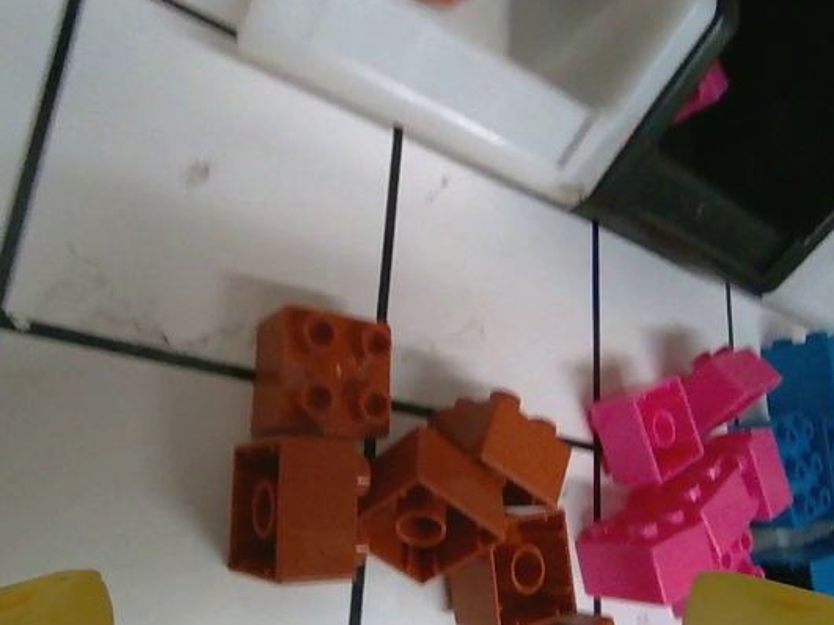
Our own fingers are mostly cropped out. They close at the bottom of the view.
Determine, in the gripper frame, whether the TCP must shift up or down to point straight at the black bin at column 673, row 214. To aim directly at the black bin at column 673, row 214, the end effector must shift, in its own frame, up.
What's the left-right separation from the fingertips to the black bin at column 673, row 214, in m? The sideways correction needed to align the end effector with the black bin at column 673, row 214 is 0.103 metres to the right.
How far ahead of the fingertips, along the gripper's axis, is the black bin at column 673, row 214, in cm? Only counting the approach direction, the black bin at column 673, row 214 is forward of the fingertip plane by 16.2 centimetres.
